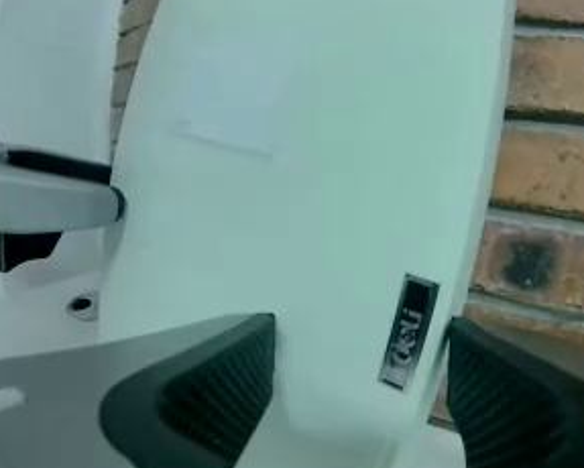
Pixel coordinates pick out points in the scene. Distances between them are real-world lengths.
Going straight from point (x=263, y=39) to point (x=485, y=428) covers fifteen centimetres.
The distance between the camera and point (x=483, y=316) comes out to eighteen centimetres.
A straight line from point (x=483, y=316) to point (x=564, y=123) would be thirteen centimetres long.
